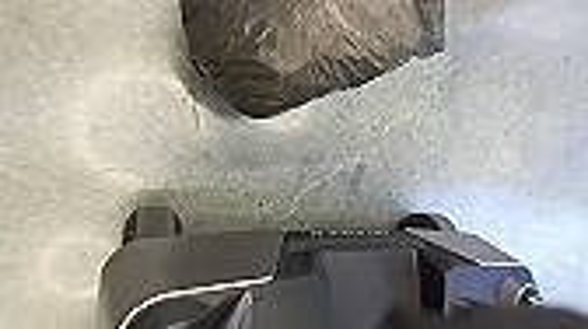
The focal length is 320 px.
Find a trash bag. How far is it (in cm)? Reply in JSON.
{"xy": [281, 50], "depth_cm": 37.0}
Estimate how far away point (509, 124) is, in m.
0.936
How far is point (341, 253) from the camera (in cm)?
44.6
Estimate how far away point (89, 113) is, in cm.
49.5
